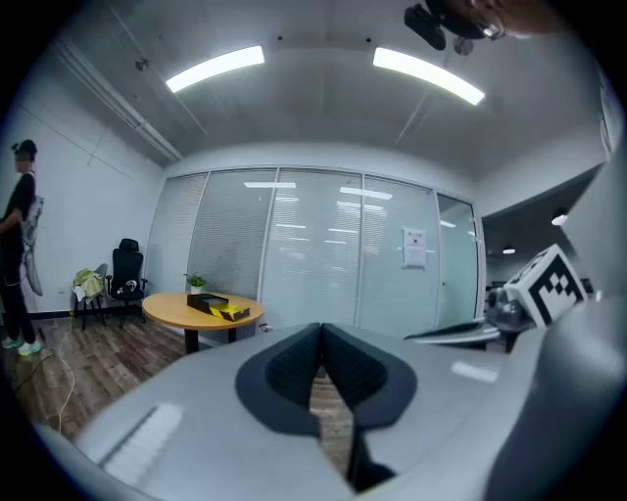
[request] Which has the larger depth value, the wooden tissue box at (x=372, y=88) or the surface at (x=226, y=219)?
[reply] Not in frame
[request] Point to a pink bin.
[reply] Not found
